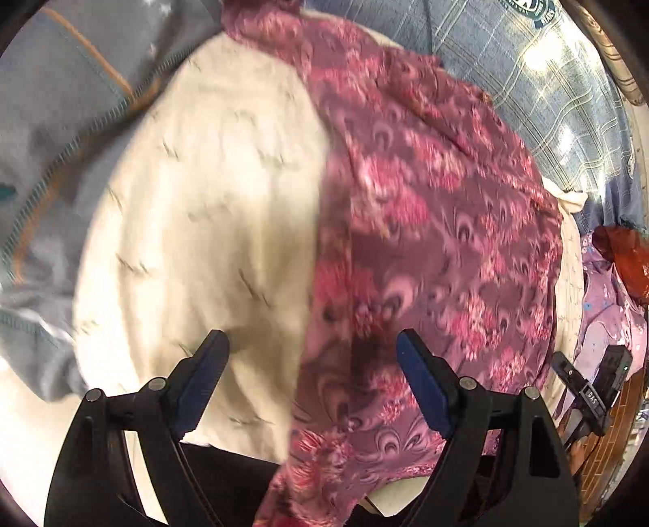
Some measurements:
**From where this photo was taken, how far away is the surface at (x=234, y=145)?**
approximately 14.0cm

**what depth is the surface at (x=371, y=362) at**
approximately 12.7cm

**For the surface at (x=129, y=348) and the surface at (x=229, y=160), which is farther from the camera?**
the surface at (x=229, y=160)

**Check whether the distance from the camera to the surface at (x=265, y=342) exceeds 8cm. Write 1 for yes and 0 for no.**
1

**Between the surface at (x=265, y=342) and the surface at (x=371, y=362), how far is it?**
approximately 5.7cm

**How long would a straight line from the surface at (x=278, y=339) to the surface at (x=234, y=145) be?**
approximately 12.0cm

